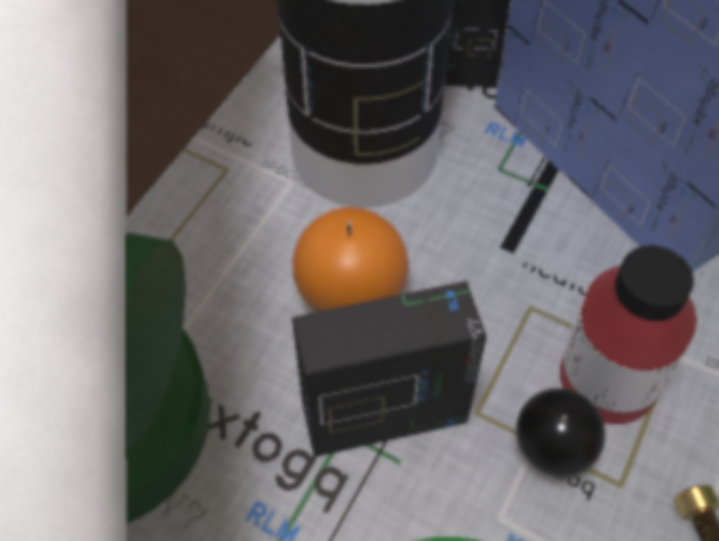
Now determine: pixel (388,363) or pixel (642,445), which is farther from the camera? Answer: pixel (642,445)
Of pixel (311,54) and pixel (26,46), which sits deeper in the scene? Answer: pixel (311,54)
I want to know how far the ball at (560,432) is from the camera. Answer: 43.1 cm
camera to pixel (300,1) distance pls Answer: 42.5 cm
